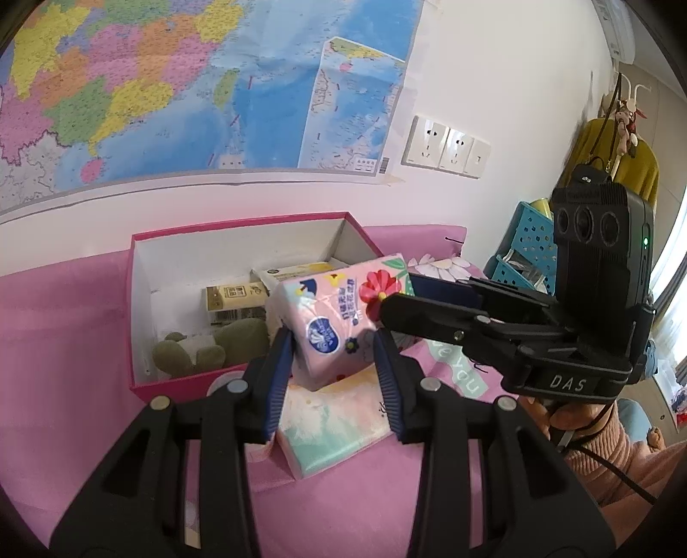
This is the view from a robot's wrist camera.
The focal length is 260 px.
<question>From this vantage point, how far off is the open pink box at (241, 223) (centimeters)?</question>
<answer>~29.2 cm</answer>
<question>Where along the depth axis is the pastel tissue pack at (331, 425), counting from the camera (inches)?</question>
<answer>~7.3 in</answer>
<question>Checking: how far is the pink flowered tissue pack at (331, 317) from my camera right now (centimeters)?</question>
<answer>~11.5 cm</answer>
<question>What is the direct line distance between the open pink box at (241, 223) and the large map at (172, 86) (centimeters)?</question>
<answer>~18.5 cm</answer>
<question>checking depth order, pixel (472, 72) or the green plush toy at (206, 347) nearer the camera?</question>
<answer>the green plush toy at (206, 347)</answer>
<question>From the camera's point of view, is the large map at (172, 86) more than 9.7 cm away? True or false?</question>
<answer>true</answer>
